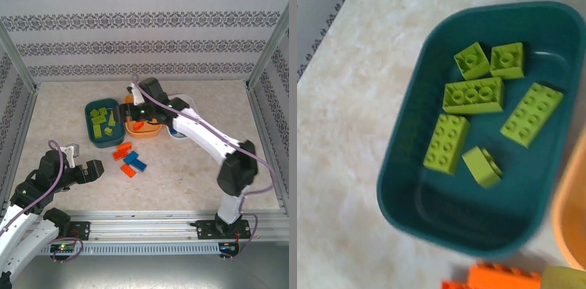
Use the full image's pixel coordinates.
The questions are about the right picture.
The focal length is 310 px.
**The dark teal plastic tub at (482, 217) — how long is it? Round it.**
24 centimetres.

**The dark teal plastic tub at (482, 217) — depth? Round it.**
32 centimetres.

